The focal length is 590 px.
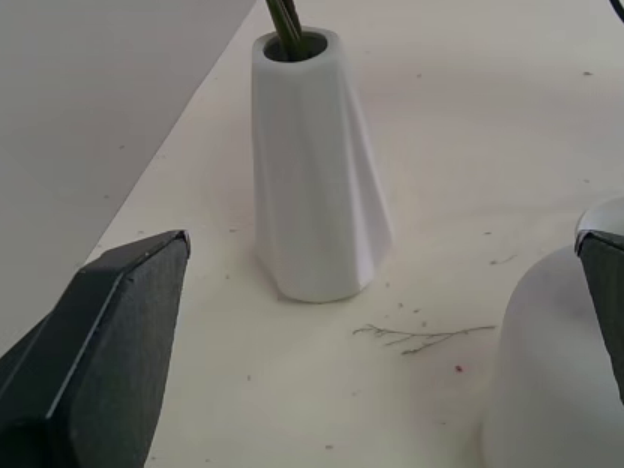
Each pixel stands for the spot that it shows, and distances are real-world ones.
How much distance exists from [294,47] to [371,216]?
0.339 ft

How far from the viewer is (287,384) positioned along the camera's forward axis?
0.303m

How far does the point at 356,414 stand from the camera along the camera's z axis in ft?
0.942

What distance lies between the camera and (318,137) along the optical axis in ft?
0.883

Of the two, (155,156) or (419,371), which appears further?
(155,156)

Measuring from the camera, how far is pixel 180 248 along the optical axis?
98 mm

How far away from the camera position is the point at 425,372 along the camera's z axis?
0.298m

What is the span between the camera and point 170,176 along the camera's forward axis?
1.431 feet

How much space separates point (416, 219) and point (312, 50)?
14.8cm

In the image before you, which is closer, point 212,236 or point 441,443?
point 441,443

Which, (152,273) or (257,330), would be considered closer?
(152,273)

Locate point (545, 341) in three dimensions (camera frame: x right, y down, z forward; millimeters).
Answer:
(74, 34, 185)

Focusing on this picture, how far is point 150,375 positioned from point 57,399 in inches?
0.98

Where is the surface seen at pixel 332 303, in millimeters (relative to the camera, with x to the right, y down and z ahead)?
(12, 39, 336)

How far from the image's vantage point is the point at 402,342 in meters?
0.313

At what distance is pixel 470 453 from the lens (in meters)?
0.266

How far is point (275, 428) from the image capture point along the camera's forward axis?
288 mm

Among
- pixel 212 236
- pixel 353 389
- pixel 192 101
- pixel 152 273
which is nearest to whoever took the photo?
pixel 152 273

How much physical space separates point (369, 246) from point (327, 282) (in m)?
0.032

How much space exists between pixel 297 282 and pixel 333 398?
0.212 ft

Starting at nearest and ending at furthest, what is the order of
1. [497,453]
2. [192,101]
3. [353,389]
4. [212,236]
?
[497,453] < [353,389] < [212,236] < [192,101]

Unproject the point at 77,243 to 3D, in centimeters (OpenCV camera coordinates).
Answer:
(-15.6, 0.6, 39.6)

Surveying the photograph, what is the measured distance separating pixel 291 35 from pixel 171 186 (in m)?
0.204
